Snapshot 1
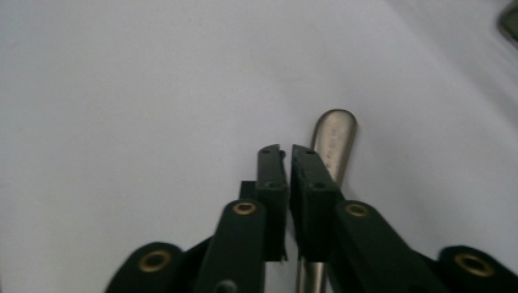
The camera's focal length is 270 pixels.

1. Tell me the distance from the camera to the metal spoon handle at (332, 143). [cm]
10.2
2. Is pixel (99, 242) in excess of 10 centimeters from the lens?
Yes
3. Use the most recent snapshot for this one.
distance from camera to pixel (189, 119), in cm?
13.3
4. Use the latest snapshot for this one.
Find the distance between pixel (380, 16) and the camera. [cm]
13.9
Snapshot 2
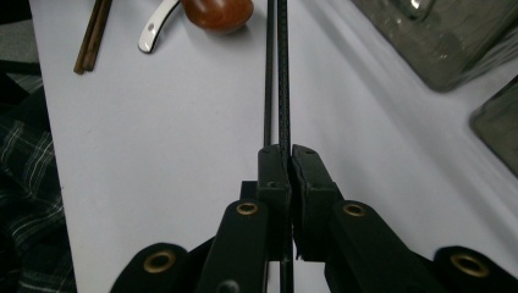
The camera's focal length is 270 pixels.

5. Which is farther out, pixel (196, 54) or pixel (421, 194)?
pixel (196, 54)
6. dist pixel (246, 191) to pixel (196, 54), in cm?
16.3
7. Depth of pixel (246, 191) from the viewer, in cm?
8.8
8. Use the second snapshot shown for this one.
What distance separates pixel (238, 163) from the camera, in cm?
17.8
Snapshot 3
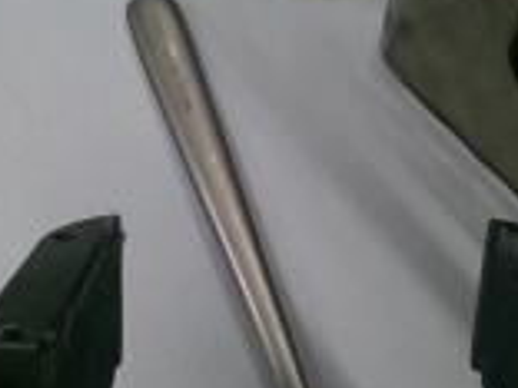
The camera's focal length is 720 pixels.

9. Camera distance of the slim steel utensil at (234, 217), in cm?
15.7
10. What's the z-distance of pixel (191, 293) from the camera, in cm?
15.0
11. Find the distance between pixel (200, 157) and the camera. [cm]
16.2
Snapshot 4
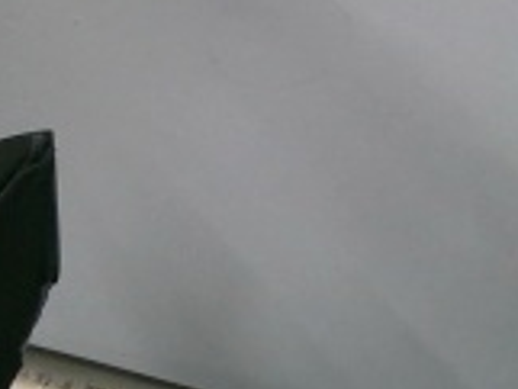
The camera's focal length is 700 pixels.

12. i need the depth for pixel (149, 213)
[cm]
15.8
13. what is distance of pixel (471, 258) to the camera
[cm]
14.3
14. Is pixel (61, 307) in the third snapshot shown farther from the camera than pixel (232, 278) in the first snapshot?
Yes
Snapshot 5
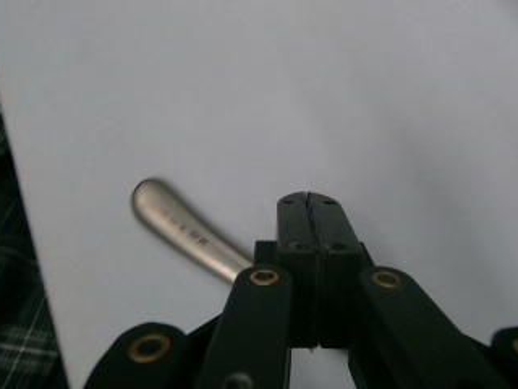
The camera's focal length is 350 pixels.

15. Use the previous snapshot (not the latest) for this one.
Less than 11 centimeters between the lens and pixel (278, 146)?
No
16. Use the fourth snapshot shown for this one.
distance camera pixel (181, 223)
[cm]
15.5
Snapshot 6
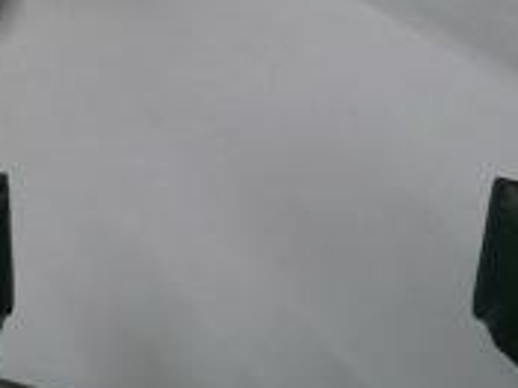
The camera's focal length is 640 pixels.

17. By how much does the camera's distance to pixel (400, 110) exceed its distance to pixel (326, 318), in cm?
3.6
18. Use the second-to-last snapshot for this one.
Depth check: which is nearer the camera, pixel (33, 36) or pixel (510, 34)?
pixel (510, 34)
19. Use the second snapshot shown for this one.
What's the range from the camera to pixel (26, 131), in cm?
30.0
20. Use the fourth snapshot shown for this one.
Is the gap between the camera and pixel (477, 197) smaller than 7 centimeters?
No
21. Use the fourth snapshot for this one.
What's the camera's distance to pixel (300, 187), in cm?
15.7
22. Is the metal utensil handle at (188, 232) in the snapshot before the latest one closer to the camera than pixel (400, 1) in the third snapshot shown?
Yes
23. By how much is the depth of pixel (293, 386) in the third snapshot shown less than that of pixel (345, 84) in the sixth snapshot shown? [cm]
4.3
